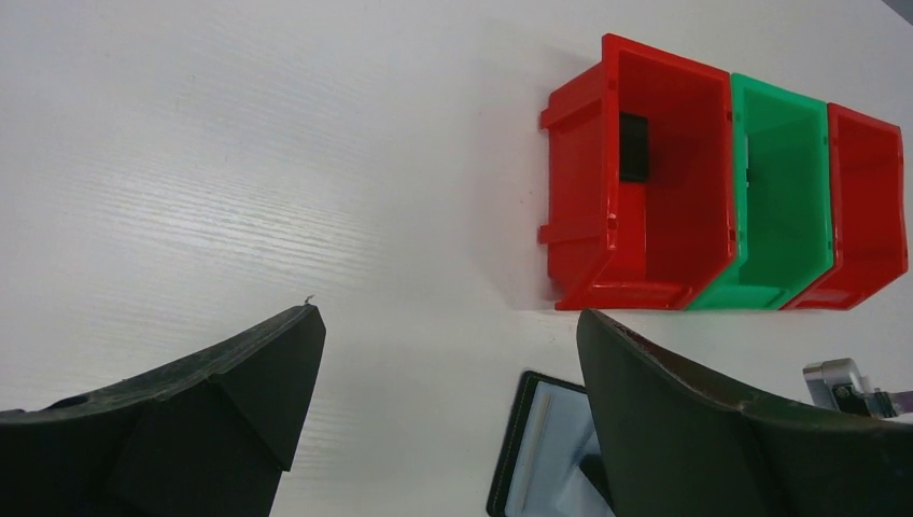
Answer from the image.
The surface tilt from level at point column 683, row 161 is 90 degrees.
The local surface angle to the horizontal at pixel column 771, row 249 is 89 degrees.
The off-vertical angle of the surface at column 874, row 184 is 9 degrees.
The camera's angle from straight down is 24 degrees.
